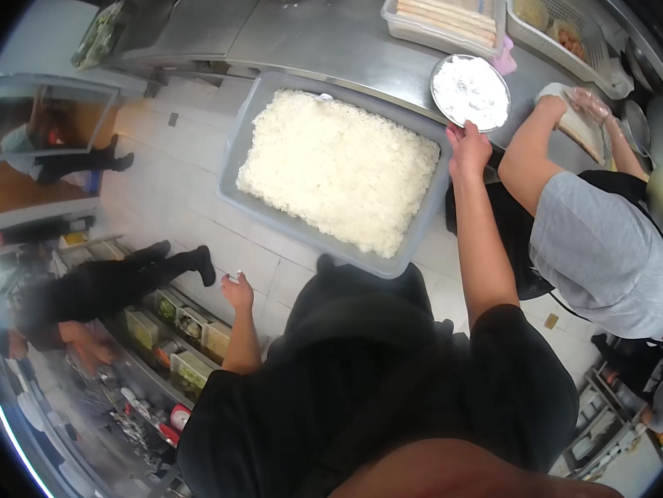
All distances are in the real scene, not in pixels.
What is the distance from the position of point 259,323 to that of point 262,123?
54.86 inches

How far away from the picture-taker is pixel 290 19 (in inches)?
18.57

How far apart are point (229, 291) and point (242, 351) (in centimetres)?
19.4

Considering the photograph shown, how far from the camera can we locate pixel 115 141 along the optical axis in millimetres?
1698

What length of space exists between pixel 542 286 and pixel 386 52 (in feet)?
2.135

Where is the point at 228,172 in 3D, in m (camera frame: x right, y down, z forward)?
(-0.311, -0.225, 0.701)

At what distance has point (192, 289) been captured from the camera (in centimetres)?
159.0

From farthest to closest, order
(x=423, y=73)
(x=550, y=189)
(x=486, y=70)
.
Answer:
1. (x=423, y=73)
2. (x=486, y=70)
3. (x=550, y=189)

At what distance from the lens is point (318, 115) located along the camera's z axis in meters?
0.642

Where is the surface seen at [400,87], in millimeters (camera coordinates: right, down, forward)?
(147, -349, 457)

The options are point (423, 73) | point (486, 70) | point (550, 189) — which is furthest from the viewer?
point (423, 73)

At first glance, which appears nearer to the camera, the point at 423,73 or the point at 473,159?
the point at 473,159

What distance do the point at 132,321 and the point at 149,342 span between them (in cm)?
19.3

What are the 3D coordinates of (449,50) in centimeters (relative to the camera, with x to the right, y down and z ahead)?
(25.2, -43.2, 38.2)

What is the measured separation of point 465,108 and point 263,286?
59.21 inches

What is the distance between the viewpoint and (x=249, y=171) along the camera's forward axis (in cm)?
73.2

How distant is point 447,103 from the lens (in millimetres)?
387

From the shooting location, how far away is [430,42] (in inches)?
15.16

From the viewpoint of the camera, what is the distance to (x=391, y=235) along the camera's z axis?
69.5cm

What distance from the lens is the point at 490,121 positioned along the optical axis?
14.37 inches

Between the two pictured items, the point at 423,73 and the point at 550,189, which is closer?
the point at 550,189

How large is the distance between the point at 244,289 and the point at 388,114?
23.53 inches
